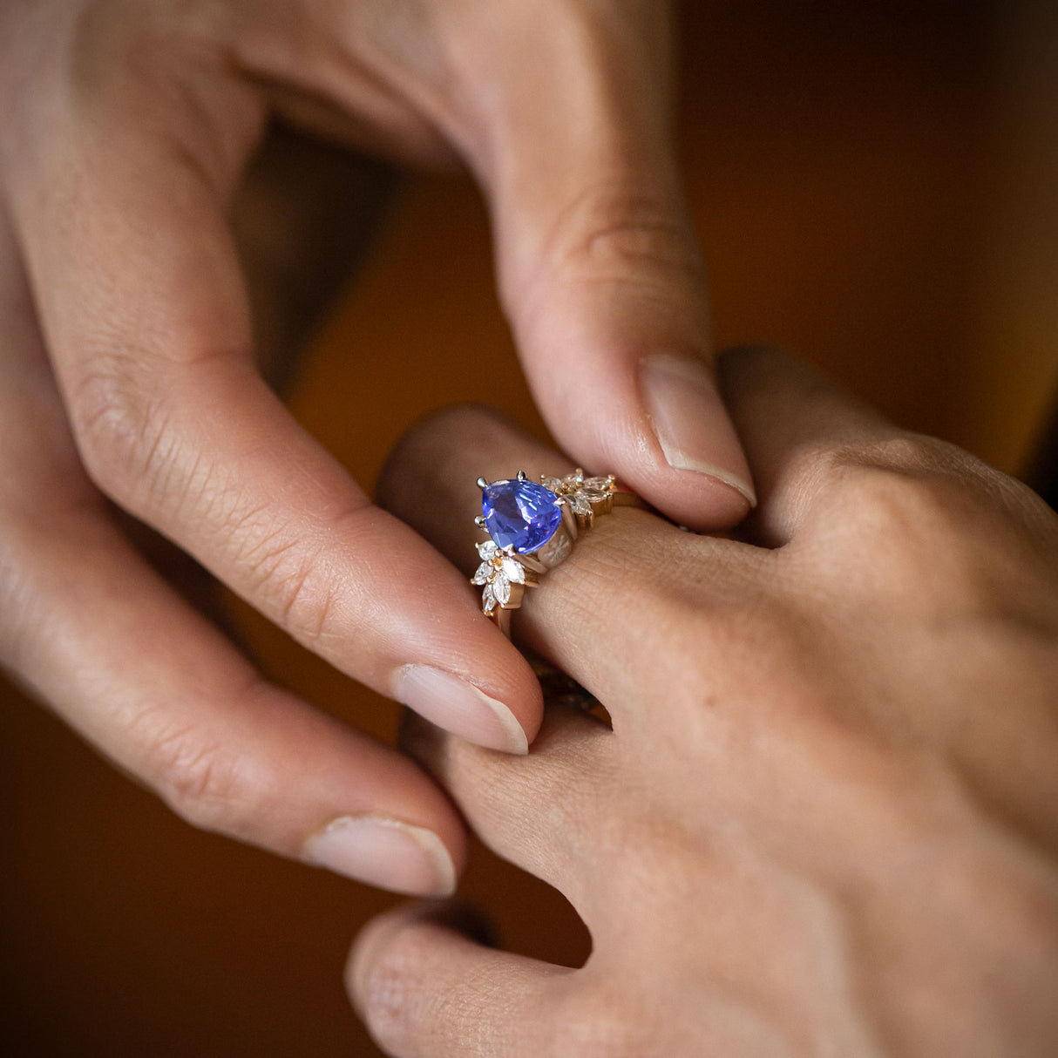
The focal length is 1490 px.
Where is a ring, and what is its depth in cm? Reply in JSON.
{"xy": [534, 532], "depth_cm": 16.1}
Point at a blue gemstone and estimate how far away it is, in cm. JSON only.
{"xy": [519, 514], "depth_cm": 16.1}
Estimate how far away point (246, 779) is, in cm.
17.6
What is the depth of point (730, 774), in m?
0.148
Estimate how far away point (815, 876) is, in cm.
14.2
